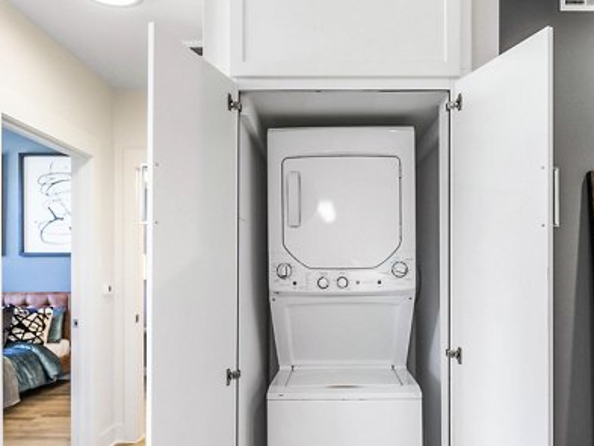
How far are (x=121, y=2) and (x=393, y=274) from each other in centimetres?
187

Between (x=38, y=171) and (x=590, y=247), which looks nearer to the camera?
(x=590, y=247)

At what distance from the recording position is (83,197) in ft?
11.4

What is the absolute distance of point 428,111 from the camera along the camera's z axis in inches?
80.0

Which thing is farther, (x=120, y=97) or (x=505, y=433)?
(x=120, y=97)

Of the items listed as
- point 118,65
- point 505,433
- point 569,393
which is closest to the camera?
point 505,433

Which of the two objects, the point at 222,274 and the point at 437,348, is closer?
the point at 222,274

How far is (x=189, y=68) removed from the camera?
4.73ft

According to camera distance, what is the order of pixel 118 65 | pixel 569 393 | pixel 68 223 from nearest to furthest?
pixel 569 393
pixel 118 65
pixel 68 223

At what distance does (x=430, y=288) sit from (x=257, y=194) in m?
0.92

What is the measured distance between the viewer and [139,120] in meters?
3.88

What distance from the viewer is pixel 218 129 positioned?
159 centimetres

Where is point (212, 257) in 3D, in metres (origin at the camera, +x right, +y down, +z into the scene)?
(-0.25, 0.11, 1.53)

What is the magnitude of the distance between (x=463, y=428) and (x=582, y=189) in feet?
5.63

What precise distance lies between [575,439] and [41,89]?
3.48m

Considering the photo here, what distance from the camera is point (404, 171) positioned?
207 cm

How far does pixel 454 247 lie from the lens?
1675 millimetres

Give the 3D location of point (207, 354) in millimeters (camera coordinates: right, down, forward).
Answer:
(-259, 385, 1461)

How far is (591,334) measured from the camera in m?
2.58

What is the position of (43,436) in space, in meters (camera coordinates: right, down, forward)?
(-1.92, 1.62, 3.80)

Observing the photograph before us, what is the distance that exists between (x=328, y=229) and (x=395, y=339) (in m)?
0.57

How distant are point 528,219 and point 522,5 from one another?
1.95 m

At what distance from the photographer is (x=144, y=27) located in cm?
291
